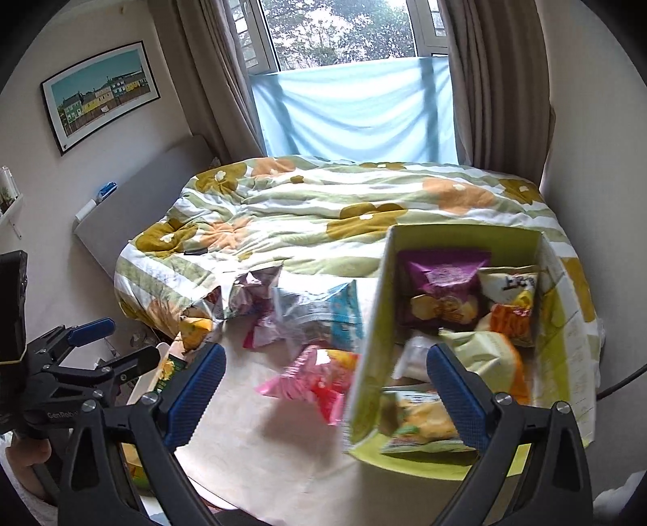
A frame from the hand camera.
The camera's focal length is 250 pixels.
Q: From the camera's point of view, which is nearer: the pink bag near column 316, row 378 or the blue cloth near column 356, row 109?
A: the pink bag
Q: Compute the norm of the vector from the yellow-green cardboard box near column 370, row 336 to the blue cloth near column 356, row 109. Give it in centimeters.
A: 146.1 centimeters
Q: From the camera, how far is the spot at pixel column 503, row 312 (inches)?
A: 10.1 inches
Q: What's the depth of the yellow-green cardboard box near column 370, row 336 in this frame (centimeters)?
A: 23.9 centimeters
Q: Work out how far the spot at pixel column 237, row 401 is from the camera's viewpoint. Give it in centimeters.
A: 33.3 centimeters
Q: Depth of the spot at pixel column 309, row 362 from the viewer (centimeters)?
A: 28.8 centimeters
